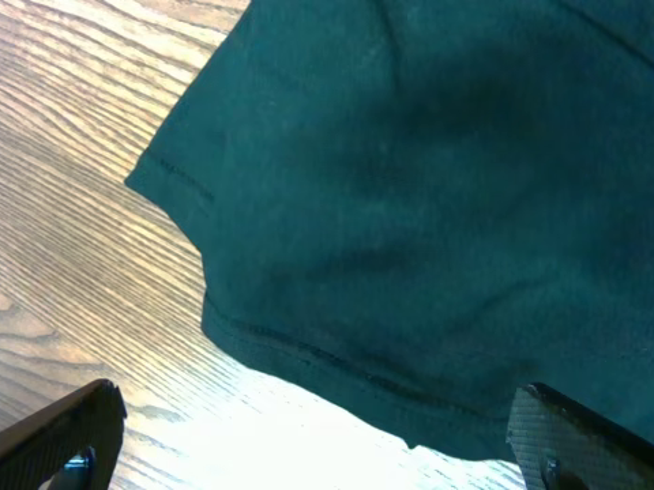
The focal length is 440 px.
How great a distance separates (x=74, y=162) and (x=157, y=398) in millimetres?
117

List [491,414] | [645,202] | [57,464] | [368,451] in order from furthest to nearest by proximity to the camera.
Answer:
[368,451], [491,414], [645,202], [57,464]

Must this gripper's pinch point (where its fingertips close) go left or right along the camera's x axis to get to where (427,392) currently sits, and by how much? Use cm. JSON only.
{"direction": "right", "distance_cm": 3.8}

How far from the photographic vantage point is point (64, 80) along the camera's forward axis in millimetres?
190

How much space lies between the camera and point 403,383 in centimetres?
16.2

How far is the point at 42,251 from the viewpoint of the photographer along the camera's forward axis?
0.216 metres

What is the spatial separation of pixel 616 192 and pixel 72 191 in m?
0.214

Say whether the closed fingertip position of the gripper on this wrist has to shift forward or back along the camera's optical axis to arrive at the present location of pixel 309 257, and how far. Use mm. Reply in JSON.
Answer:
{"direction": "forward", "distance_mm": 69}

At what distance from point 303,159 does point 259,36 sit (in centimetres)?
4.4

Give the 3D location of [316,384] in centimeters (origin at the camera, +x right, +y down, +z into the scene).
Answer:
(-0.4, 5.4, 17.1)

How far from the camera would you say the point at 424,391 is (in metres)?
0.160

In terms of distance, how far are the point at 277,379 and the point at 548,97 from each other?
141mm

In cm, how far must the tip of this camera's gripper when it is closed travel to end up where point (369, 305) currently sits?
6.9

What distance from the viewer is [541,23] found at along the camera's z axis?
0.413ft

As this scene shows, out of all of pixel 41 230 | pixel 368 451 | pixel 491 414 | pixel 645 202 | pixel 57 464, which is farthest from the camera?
pixel 41 230

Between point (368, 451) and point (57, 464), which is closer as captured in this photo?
point (57, 464)

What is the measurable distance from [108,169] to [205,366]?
0.319 ft

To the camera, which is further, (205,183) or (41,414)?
(205,183)

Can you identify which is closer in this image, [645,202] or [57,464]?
[57,464]

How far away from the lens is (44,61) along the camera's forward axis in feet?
0.631

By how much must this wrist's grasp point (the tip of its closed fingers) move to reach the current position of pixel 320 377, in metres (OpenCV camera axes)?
(0.000, 0.017, 0.076)

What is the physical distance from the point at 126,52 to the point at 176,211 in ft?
0.223

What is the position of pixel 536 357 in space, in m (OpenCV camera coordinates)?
(0.068, 0.037, 0.145)

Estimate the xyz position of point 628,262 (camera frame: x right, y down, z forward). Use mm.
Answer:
(88, 5, 131)

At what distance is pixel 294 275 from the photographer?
16.6cm

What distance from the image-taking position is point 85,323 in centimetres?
21.6

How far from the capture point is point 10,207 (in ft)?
0.716
